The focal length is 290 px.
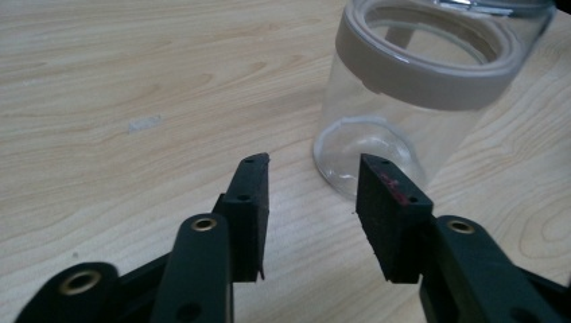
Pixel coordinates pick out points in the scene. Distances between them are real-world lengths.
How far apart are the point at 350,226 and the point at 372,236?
0.250 ft

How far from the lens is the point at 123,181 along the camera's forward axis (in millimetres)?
171

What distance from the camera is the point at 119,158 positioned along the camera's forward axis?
18.1cm

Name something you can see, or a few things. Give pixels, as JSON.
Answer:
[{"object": "jar", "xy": [416, 86]}]

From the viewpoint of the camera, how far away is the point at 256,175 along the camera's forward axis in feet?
0.286

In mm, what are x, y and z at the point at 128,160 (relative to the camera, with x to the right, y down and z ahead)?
(-98, -1, 181)

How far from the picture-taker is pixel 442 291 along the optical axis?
67 mm

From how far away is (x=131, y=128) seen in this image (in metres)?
0.197

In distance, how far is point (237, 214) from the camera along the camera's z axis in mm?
74

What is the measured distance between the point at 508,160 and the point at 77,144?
297 mm

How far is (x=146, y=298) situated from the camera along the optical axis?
2.38 inches

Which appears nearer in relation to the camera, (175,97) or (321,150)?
(321,150)

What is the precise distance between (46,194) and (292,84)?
182mm

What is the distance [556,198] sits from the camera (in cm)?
19.4

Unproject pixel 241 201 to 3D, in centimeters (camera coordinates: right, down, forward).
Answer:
(-1.1, 1.0, 7.4)

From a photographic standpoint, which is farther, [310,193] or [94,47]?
[94,47]

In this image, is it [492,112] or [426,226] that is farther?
[492,112]

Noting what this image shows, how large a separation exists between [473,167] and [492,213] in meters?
0.037
